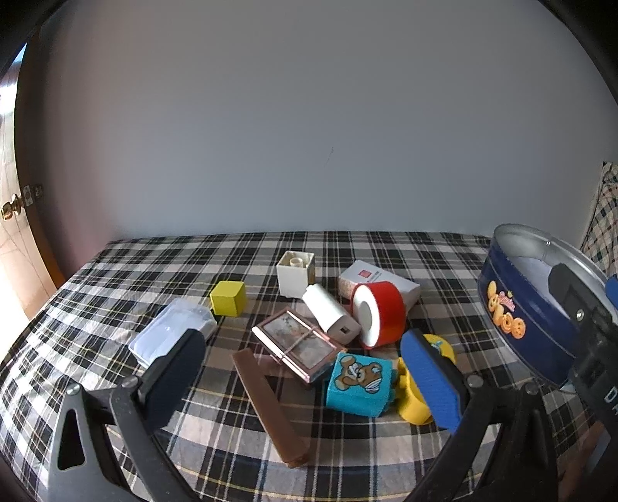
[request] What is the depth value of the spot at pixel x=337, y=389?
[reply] 5.1in
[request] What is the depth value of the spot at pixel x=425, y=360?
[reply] 3.1in
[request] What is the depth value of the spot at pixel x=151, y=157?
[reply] 13.6in
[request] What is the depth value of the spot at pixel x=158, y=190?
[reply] 14.8in
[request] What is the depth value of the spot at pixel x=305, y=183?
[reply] 14.1in
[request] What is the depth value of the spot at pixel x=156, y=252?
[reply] 14.3in
